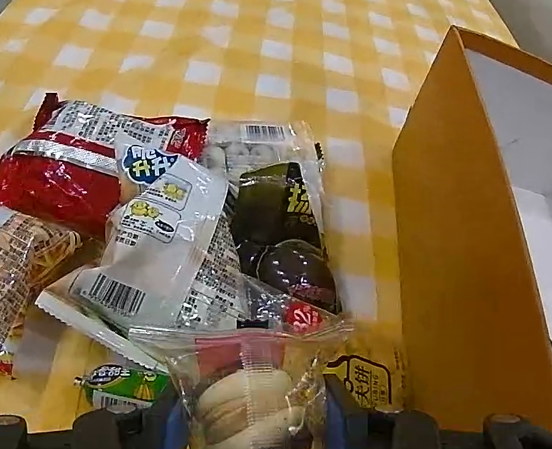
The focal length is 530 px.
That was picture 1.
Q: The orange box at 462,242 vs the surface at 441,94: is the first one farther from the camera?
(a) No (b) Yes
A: (a)
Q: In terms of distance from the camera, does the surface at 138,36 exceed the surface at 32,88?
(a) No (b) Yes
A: (b)
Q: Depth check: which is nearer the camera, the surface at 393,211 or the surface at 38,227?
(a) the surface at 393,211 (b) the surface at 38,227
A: (b)
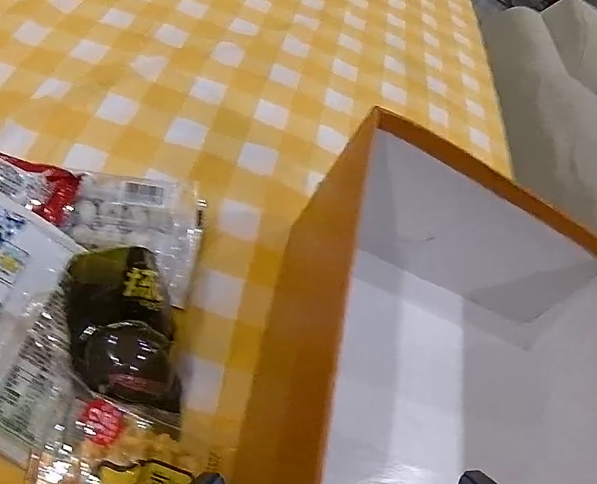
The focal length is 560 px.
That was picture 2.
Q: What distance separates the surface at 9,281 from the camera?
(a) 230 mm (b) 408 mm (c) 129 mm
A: (a)
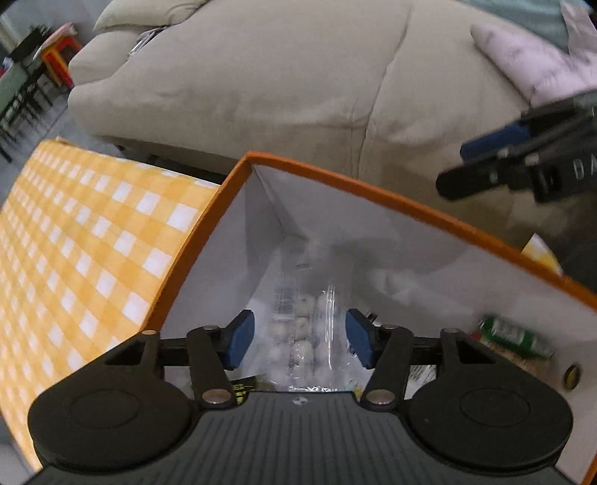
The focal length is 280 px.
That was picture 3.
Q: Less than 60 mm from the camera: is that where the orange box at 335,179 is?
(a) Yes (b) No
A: (b)
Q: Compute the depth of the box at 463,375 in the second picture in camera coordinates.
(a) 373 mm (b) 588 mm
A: (a)
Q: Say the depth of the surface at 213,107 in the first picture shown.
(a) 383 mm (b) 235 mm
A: (a)
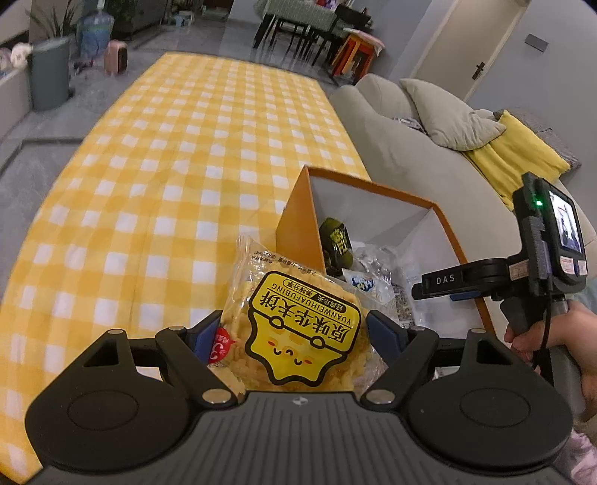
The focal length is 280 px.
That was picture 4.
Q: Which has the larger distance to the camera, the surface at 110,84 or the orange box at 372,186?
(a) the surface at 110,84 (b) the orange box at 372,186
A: (a)
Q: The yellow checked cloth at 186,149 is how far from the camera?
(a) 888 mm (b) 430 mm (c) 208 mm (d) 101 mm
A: (b)
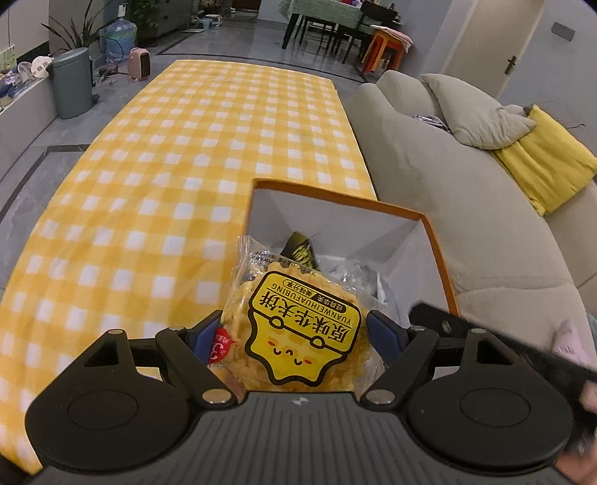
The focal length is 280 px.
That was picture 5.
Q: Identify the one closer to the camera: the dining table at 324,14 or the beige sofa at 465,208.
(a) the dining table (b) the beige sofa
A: (b)
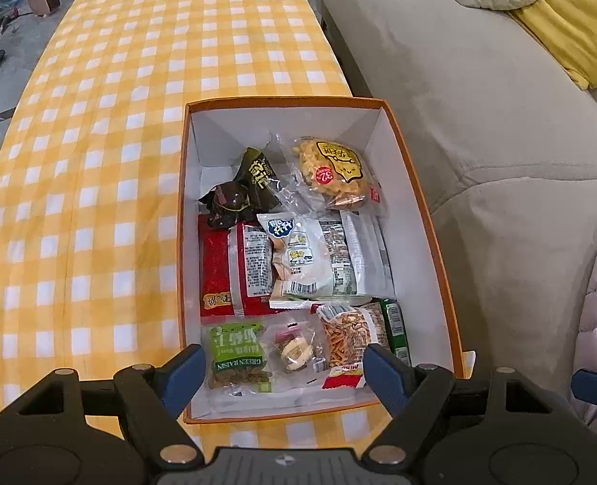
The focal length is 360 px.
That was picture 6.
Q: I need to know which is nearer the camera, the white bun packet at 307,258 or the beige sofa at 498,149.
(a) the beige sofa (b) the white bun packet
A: (b)
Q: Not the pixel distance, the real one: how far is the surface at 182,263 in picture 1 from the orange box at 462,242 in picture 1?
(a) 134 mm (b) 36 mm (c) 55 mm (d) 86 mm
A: (a)
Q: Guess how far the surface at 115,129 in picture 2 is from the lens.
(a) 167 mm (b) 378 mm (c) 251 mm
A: (b)
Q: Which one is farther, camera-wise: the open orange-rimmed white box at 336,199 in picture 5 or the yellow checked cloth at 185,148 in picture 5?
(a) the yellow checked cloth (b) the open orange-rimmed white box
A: (a)
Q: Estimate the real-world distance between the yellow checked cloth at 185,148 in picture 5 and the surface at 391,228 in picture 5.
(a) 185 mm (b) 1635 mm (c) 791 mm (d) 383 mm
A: (d)
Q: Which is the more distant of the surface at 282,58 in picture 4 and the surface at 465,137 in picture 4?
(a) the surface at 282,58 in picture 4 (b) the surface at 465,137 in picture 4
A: (a)
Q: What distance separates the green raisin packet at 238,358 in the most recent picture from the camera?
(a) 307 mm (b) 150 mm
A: (a)
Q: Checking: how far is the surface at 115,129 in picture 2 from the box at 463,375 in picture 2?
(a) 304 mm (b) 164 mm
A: (a)
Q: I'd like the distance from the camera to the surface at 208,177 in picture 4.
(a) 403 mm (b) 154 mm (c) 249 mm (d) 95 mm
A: (a)
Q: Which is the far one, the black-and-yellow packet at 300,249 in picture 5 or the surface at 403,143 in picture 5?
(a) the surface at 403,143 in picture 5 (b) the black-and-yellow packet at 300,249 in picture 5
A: (a)
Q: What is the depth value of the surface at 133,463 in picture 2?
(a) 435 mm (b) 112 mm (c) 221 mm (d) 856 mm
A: (c)
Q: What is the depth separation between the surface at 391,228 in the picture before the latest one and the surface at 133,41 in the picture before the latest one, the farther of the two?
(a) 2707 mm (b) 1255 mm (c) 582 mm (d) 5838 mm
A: (b)
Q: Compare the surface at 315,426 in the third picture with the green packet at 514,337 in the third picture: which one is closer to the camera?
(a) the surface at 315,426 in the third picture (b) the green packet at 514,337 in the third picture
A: (a)
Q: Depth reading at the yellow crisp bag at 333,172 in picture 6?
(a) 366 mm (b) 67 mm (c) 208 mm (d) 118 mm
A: (a)
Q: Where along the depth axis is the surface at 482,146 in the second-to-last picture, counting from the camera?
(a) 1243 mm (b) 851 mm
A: (b)
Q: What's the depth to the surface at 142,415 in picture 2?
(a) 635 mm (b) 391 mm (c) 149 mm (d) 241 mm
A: (d)
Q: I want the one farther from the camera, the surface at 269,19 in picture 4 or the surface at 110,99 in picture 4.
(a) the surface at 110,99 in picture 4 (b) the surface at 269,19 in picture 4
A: (b)
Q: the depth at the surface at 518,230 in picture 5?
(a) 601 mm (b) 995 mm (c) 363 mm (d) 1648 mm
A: (a)
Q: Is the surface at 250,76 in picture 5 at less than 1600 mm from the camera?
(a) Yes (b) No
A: (a)
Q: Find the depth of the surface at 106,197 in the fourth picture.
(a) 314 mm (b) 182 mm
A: (a)
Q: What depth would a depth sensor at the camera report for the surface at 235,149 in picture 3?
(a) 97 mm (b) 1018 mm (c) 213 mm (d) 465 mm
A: (d)
